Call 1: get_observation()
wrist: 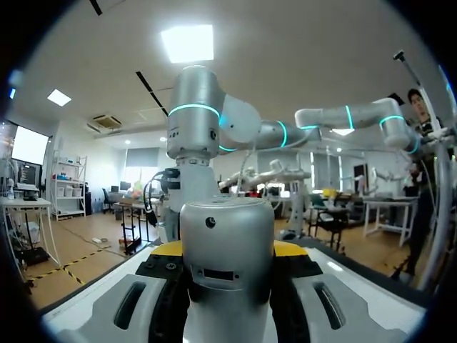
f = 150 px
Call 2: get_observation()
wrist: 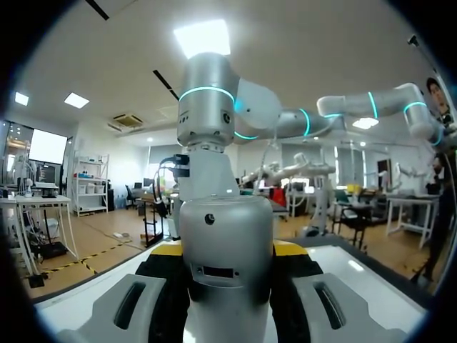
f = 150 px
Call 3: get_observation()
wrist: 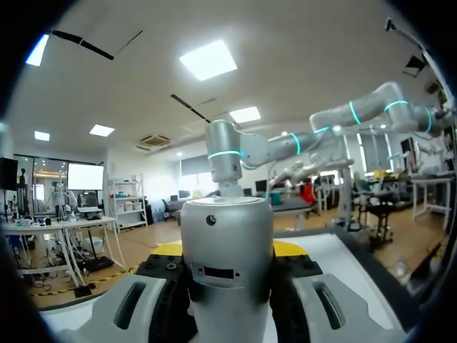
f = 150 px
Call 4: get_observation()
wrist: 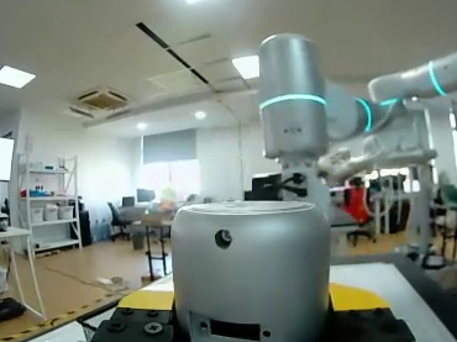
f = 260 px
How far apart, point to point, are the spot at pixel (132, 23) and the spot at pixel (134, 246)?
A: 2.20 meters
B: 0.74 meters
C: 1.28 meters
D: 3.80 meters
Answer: D
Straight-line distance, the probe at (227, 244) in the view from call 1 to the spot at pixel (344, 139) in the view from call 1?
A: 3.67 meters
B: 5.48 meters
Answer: B
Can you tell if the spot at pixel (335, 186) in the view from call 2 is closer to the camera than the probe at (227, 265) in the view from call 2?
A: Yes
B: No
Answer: B
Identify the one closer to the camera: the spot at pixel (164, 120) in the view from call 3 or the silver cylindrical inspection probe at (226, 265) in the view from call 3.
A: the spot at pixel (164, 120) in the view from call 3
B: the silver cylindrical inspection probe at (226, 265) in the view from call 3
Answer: B
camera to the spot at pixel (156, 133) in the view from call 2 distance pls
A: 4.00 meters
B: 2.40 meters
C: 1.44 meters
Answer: A
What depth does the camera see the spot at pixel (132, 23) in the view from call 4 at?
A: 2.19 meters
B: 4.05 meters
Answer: A
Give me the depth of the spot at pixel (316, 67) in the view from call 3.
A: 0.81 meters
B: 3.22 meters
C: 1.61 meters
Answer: C
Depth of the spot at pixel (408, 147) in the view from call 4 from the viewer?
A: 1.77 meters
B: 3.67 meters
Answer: A
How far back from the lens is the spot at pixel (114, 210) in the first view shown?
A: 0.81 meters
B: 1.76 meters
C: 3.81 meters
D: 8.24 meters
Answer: C
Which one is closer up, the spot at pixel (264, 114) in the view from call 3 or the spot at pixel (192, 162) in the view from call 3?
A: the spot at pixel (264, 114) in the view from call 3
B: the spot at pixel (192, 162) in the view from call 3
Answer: A
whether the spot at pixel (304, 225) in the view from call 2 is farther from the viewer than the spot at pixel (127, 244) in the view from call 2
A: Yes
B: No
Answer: A
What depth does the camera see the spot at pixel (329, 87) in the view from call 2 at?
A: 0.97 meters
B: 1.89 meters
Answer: B
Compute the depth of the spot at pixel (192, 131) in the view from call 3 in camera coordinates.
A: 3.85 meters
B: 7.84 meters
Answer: A
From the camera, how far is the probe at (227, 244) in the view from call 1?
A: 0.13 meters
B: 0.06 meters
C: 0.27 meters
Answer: B
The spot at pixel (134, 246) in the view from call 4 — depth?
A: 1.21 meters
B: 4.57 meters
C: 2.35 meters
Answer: B
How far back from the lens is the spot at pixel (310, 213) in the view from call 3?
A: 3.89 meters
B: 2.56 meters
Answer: A
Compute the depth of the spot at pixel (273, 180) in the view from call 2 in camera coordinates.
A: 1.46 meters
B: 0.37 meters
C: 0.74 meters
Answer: A
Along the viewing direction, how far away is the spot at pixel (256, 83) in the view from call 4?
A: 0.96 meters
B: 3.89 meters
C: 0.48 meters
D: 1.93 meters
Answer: B
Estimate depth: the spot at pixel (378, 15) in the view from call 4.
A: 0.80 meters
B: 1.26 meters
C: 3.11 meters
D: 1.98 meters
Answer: D
